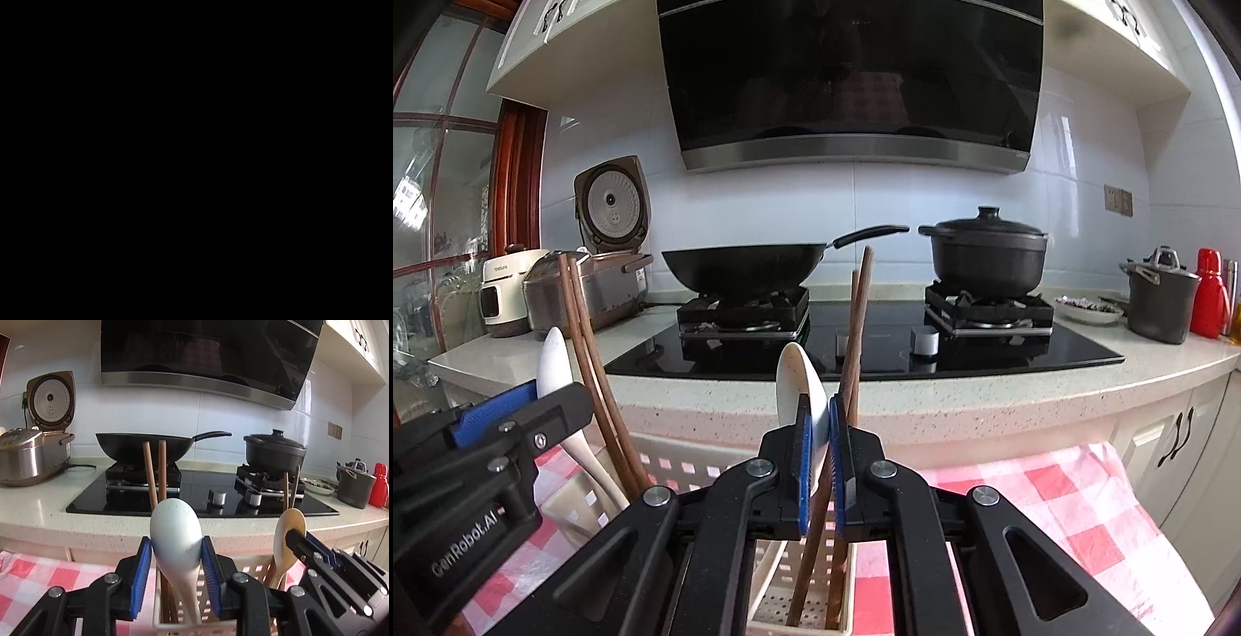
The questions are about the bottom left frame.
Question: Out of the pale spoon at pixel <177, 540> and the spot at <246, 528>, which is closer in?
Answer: the pale spoon at pixel <177, 540>

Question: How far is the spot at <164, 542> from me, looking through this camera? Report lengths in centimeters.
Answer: 11.0 centimeters

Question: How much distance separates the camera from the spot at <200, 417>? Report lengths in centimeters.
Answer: 86.5 centimeters

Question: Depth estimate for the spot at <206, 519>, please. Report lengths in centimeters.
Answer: 39.3 centimeters

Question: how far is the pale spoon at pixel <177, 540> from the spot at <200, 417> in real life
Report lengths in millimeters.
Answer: 821 millimeters

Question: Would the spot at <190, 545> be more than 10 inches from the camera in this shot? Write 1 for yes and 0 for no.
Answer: 0

